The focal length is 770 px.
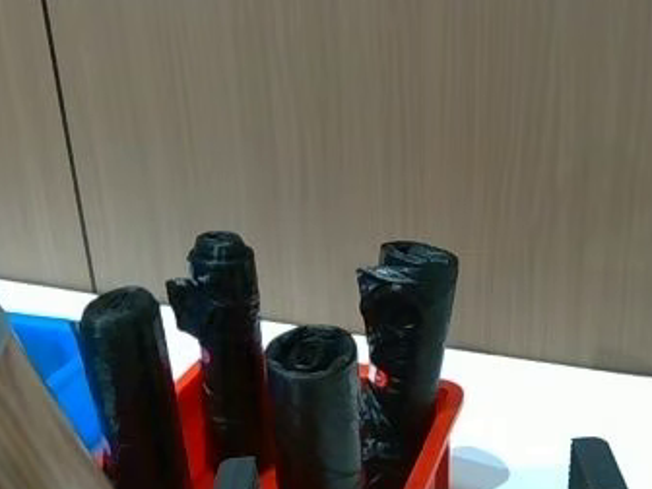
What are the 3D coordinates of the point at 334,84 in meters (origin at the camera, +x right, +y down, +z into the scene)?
(0.008, -0.127, 0.605)

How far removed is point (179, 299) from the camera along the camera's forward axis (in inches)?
18.15

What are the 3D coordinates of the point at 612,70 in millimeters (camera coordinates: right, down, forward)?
(201, -122, 517)

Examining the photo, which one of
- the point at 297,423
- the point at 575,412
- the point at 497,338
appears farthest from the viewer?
the point at 497,338

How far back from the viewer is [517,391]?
1.930 ft

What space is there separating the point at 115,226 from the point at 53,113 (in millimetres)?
117

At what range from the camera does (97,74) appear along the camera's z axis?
69.0 centimetres

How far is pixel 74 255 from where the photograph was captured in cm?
78.2

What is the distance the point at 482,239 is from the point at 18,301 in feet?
1.529

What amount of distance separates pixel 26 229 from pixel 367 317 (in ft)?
1.600

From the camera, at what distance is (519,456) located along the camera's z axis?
513 millimetres

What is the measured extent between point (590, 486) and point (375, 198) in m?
0.506

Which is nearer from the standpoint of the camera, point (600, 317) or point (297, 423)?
point (297, 423)

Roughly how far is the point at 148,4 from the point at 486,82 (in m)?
0.290

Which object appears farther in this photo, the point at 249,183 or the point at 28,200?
the point at 28,200

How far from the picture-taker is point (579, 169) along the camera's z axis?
21.76 inches

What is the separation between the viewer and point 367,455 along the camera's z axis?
445 mm

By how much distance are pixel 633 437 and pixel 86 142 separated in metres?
0.532

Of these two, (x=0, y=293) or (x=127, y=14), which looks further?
(x=0, y=293)

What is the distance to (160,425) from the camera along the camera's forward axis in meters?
0.393

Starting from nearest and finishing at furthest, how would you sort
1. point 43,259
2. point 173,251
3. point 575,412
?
point 575,412, point 173,251, point 43,259

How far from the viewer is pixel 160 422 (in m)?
0.392

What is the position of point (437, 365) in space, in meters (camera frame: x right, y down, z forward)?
(0.064, 0.069, 0.435)
